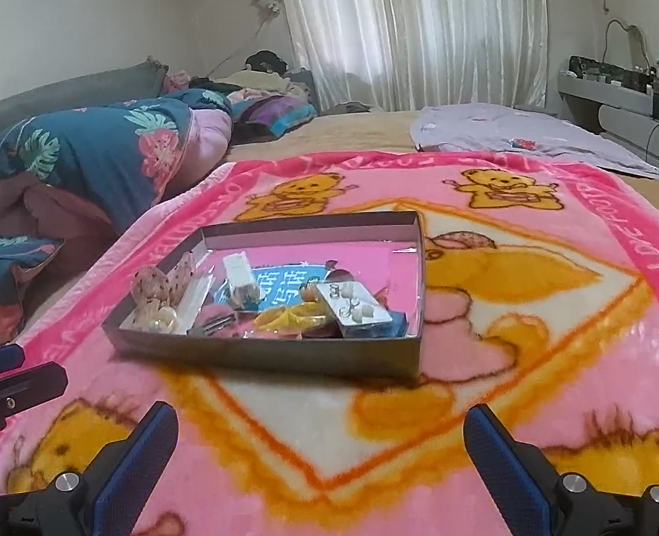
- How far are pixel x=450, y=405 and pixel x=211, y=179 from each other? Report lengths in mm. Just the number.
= 725
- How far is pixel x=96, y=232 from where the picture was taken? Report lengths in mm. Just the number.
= 623
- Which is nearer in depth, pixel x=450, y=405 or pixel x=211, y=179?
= pixel x=450, y=405
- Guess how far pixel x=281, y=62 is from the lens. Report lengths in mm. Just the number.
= 2505
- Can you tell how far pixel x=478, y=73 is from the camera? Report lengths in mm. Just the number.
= 2285
